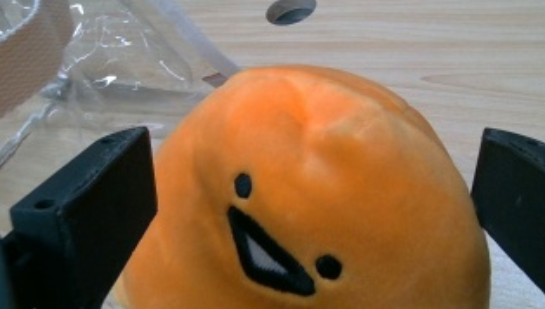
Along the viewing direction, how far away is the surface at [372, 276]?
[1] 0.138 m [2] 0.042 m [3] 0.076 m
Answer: [3]
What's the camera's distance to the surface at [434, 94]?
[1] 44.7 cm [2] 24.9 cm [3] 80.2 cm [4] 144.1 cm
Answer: [2]
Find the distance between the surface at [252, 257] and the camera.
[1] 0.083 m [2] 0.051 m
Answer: [1]
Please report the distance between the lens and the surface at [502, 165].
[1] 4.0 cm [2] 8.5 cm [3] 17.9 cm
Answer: [2]
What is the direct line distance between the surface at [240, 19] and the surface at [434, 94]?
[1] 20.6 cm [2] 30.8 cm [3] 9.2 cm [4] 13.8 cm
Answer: [1]
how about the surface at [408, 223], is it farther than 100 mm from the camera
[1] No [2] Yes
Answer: [1]
